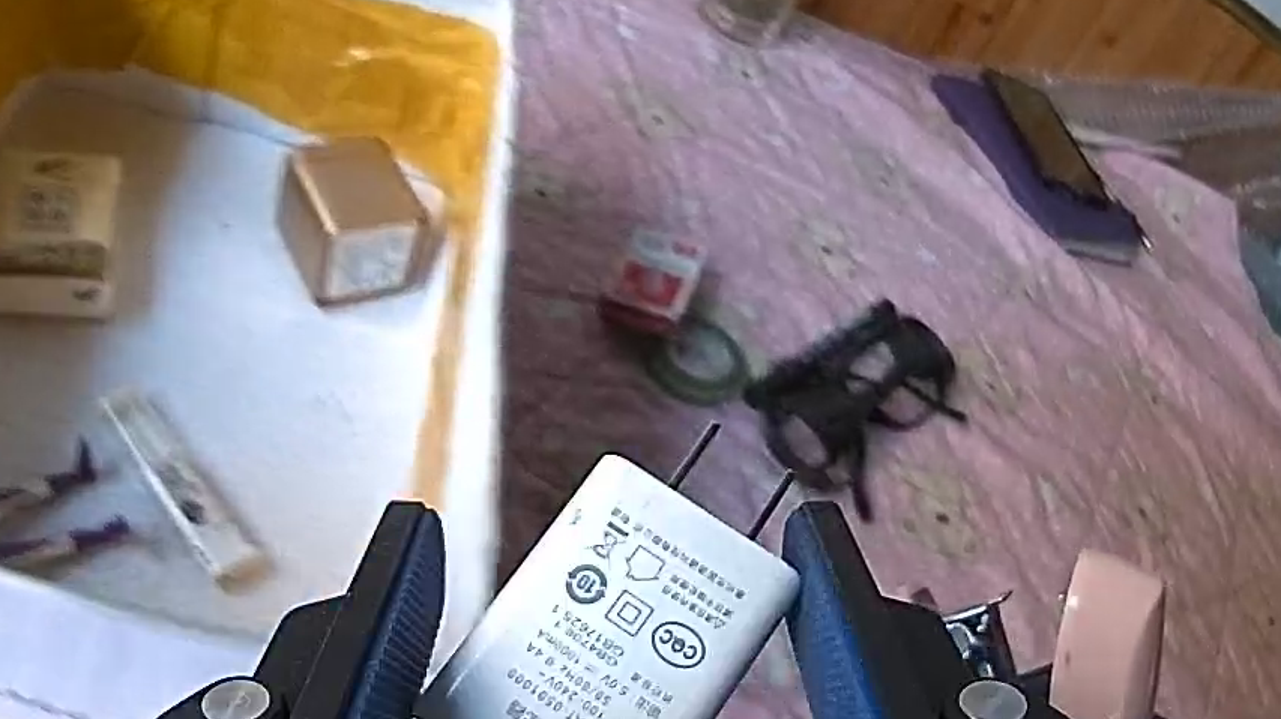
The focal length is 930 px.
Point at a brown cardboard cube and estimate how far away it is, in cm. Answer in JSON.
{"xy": [349, 218], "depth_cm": 35.0}
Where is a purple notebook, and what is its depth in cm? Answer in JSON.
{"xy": [1085, 222], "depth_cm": 69.8}
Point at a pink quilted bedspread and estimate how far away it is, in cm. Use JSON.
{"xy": [1068, 341], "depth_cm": 58.0}
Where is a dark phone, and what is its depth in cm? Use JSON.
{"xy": [1051, 137], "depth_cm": 77.2}
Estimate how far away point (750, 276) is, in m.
0.495
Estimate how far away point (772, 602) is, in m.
0.106
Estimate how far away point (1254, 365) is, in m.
0.675
